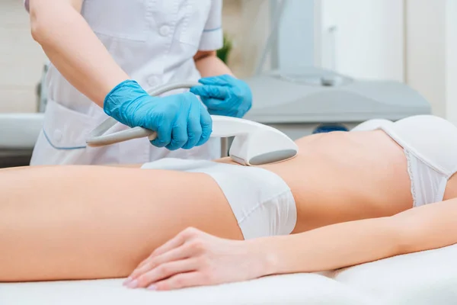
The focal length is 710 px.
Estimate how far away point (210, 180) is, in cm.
93.9
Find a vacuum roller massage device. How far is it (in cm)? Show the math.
Position in the image: (243, 131)
Edges: (95, 128), (296, 145)
Apparent size = √((296 - 95)² + (145 - 128)²) = 202 px
Physical size ≈ 28.6 cm
Depth = focal length × physical size / apparent size = 710 × 28.6 / 202 = 100.5 cm
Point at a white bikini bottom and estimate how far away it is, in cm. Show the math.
Position in the image: (245, 194)
Edges: (145, 164), (295, 220)
Apparent size = √((295 - 145)² + (220 - 164)²) = 160 px
Physical size ≈ 21.3 cm
Depth = focal length × physical size / apparent size = 710 × 21.3 / 160 = 94.5 cm
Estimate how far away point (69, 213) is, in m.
0.84
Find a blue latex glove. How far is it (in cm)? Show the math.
Position in the image: (161, 115)
Edges: (106, 97), (210, 132)
Apparent size = √((210 - 106)² + (132 - 97)²) = 110 px
Physical size ≈ 14.7 cm
Depth = focal length × physical size / apparent size = 710 × 14.7 / 110 = 94.9 cm
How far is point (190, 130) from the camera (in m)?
0.95
